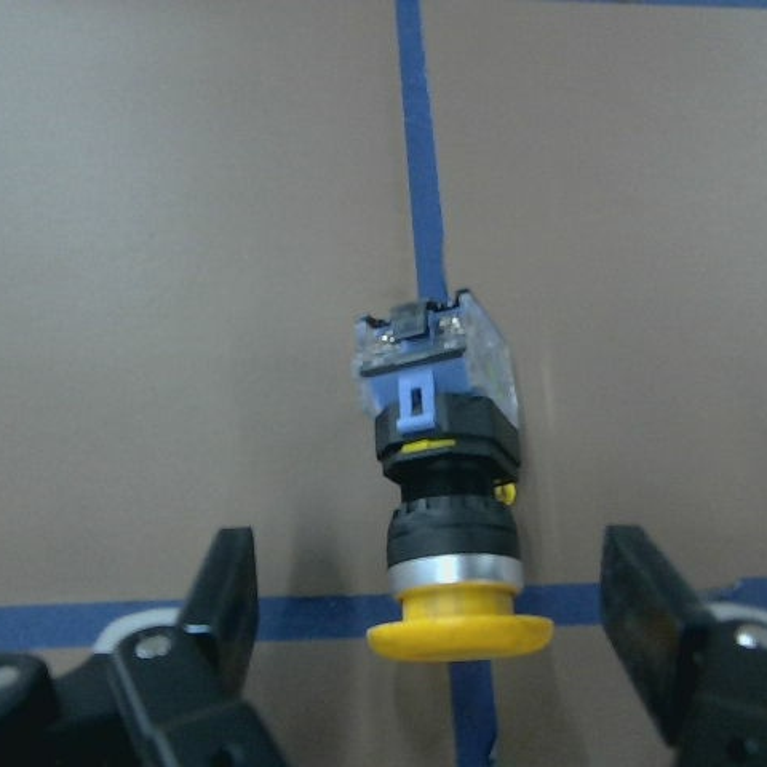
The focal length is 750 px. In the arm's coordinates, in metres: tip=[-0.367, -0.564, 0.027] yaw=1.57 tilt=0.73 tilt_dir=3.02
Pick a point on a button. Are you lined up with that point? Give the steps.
Button: pixel (443, 464)
Where the gripper would land if lowered straight down: (429, 562)
Gap right in the image ≈ 0.003 m
Gap up in the image ≈ 0.020 m
Image right, in the arm's axes = (cos(yaw), sin(yaw)) = (cos(1.57), sin(1.57)) = (0.001, 1.000)
Image up, in the arm's axes = (-sin(yaw), cos(yaw)) = (-1.000, 0.001)
Move = gap right · image right + gap up · image up = 0.003 · (0.001, 1.000) + 0.020 · (-1.000, 0.001) = (-0.020, 0.003) m
Target = tip + move = (-0.367, -0.564) + (-0.020, 0.003) = (-0.387, -0.561) m
Length of the move = √((-0.020)² + 0.003²) = 0.02022 m
Lined up (within 0.02 m)? 0.02022 ≥ 0.02, so no
